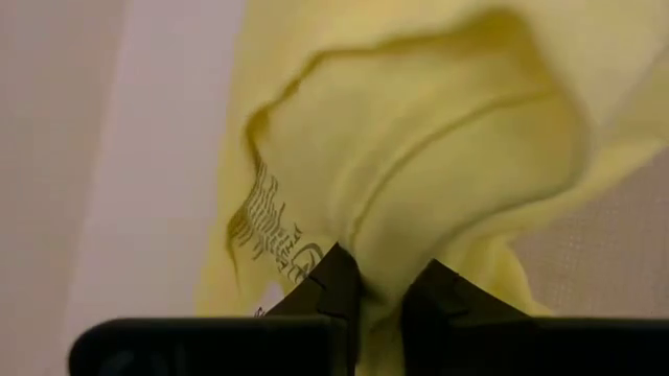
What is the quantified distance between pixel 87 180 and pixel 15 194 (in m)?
0.043

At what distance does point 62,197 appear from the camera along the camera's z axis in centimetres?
20.9

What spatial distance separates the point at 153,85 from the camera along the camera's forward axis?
0.689 ft

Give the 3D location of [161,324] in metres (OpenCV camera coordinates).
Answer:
(-0.018, 0.014, 0.035)

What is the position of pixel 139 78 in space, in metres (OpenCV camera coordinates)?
(-0.124, -0.070, 0.211)

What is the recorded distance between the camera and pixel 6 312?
20.3 cm

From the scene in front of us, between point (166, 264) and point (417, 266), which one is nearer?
point (417, 266)

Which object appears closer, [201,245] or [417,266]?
[417,266]

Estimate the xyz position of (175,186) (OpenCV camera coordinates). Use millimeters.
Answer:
(-99, -2, 208)

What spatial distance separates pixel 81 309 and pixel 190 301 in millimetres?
67

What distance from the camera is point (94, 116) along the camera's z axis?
0.213 m

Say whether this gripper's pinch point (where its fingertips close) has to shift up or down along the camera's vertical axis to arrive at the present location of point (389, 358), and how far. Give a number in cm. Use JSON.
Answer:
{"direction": "down", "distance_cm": 2.2}

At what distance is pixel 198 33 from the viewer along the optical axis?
0.702 feet

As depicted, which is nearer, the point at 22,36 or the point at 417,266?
the point at 417,266

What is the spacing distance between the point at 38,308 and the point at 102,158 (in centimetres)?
10.0

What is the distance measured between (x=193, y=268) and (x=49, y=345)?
3.91 inches

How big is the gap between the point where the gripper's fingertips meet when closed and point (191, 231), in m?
0.141

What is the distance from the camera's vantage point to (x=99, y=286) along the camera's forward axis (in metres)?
0.204

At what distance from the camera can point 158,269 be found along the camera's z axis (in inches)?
8.09

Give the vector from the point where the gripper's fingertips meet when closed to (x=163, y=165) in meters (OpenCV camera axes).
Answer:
(-0.117, -0.034, 0.099)

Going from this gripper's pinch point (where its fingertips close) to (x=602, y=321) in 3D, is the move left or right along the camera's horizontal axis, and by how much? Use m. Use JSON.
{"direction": "right", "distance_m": 0.017}

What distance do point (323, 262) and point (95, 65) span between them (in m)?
0.223

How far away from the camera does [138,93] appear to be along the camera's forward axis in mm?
209

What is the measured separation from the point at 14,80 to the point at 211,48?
124 millimetres

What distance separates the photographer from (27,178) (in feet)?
0.680
